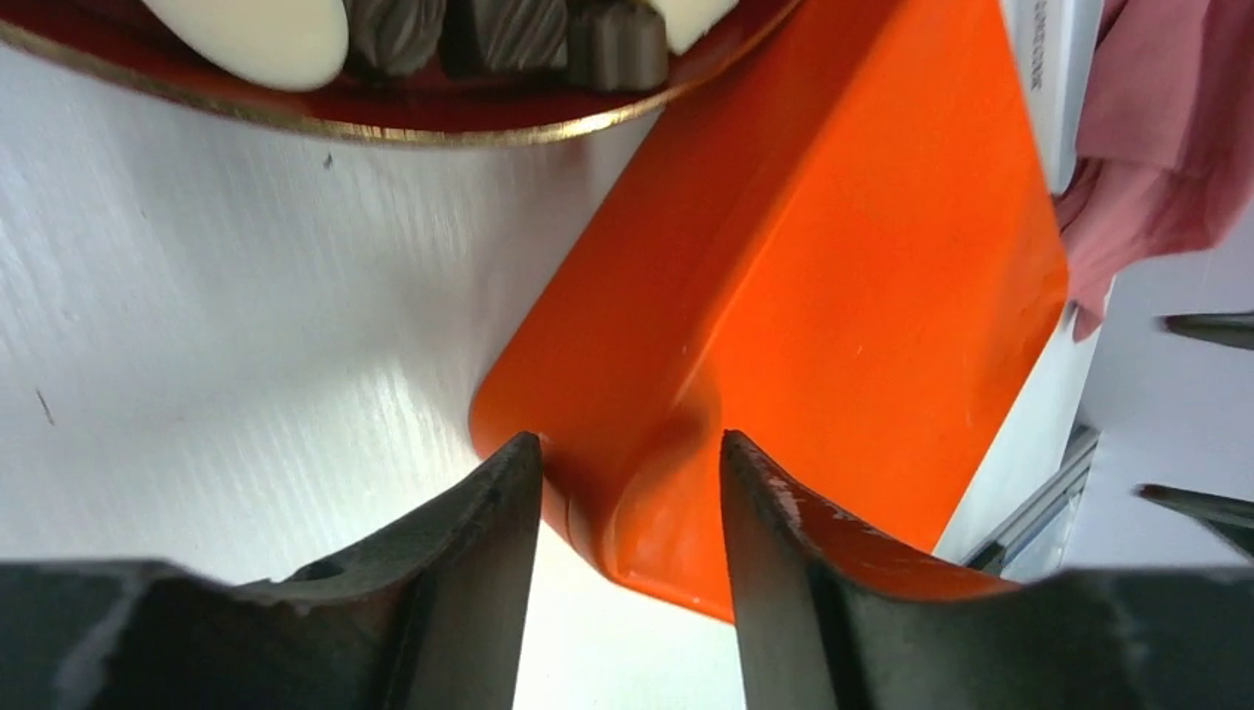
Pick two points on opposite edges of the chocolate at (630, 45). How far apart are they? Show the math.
Physical size ≈ 2.3 cm
Edges: (568, 45), (667, 45)
Apparent size = 667 - 568 = 99 px
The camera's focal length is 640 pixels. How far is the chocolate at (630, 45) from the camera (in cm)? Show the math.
Distance from the camera = focal length · physical size / apparent size = 640 · 2.3 / 99 = 14.9 cm
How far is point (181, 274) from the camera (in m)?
0.130
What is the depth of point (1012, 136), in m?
0.196
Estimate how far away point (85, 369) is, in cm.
12.5
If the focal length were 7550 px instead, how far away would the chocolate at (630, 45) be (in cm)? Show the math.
Distance from the camera = focal length · physical size / apparent size = 7550 · 2.3 / 99 = 175.4 cm
